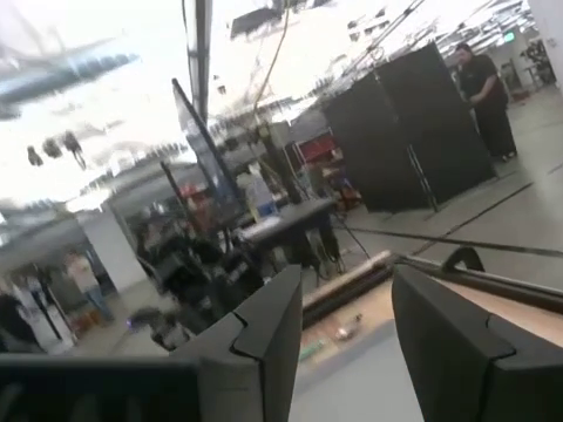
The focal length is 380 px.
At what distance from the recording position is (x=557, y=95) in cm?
484.5

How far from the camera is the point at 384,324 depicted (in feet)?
1.957

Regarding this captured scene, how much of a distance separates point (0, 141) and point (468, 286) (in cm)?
443.1

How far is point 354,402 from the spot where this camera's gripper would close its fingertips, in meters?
0.428

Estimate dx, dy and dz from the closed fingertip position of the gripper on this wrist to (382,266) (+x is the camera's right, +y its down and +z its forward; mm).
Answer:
(209, 106, 730)

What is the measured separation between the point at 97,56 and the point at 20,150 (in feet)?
4.022

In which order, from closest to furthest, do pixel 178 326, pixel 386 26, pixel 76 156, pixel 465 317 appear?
pixel 465 317, pixel 178 326, pixel 76 156, pixel 386 26

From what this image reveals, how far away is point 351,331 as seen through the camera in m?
0.643

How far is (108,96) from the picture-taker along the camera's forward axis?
3921 millimetres

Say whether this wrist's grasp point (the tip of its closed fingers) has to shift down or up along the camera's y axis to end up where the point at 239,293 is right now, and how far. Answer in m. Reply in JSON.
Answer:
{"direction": "down", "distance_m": 0.115}

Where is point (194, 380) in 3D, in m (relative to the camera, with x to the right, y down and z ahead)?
(-0.008, 0.016, 0.036)

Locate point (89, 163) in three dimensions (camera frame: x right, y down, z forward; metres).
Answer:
(-1.938, -0.481, 4.030)

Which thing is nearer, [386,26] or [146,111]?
[146,111]

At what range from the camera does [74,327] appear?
4193 millimetres

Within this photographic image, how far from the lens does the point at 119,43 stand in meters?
3.543

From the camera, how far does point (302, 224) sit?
1.335 metres

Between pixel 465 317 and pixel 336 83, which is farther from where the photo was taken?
pixel 336 83

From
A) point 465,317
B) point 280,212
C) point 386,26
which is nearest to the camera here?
point 465,317

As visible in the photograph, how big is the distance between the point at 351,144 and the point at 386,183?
2.277 ft

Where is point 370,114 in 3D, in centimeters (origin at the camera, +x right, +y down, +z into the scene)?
(102.9, -111.5, 434.1)

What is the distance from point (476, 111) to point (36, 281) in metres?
5.167

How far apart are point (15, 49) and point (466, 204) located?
173.20 inches

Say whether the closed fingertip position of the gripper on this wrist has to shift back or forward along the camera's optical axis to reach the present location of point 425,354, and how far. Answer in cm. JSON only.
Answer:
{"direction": "back", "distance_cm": 2.8}

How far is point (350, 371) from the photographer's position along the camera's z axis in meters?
0.539

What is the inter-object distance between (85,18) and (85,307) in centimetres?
281.9

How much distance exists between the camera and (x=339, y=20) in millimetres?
4542
